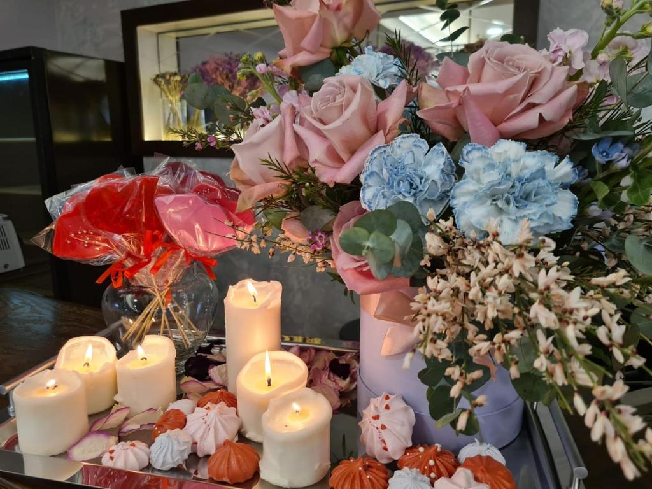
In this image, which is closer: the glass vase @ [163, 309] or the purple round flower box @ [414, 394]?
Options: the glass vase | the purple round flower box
the purple round flower box
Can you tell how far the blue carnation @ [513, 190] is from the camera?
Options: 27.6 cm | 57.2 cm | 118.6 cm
57.2 cm
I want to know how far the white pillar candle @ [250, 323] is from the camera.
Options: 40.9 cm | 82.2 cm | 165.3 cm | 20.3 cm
82.2 cm
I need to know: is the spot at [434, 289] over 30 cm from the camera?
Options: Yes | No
Yes
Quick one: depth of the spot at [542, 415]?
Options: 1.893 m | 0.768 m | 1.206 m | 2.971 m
0.768 m
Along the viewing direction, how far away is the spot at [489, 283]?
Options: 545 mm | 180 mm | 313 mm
545 mm
